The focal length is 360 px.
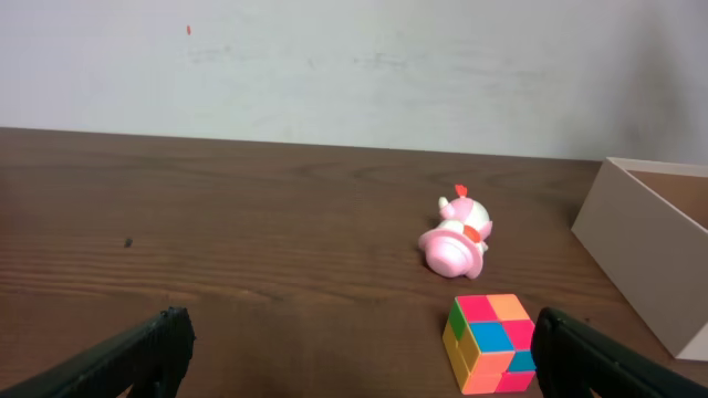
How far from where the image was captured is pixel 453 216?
37.6 centimetres

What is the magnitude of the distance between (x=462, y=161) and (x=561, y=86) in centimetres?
19.6

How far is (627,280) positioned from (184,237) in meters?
0.455

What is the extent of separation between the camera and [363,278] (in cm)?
35.1

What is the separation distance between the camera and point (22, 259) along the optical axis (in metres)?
0.333

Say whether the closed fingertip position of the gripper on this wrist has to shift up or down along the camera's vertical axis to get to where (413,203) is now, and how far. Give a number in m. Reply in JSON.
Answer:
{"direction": "up", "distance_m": 0.029}

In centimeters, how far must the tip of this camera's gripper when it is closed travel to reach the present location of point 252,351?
21.0

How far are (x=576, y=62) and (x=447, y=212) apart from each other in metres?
0.382

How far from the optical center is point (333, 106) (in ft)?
1.902

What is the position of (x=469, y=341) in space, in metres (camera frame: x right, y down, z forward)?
(0.077, 0.097, 0.246)

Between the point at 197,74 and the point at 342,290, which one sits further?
the point at 197,74

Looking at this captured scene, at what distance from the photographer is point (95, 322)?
0.282 meters

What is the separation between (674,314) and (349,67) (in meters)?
0.479

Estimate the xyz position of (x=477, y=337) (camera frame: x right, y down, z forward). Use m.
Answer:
(0.081, 0.093, 0.242)

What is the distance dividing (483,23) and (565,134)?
0.250 m

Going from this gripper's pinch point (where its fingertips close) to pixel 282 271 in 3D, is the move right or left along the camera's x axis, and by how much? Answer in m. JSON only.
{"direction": "left", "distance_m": 0.071}

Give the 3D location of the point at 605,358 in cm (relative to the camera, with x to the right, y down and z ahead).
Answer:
(4.9, 3.1, 6.9)

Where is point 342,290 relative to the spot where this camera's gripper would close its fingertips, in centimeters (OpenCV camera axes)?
(-1.2, 5.0, 23.9)

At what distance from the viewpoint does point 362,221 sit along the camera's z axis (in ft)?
1.418

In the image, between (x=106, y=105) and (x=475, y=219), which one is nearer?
(x=475, y=219)

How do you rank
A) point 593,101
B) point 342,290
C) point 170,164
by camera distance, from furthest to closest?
point 593,101 → point 170,164 → point 342,290

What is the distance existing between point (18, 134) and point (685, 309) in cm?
85.6

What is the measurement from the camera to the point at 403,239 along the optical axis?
1.341 feet

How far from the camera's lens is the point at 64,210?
1.313 ft

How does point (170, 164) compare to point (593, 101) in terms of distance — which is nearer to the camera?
point (170, 164)

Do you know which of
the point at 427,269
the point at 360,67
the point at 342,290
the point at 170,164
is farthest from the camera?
the point at 360,67

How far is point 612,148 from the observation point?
25.27 inches
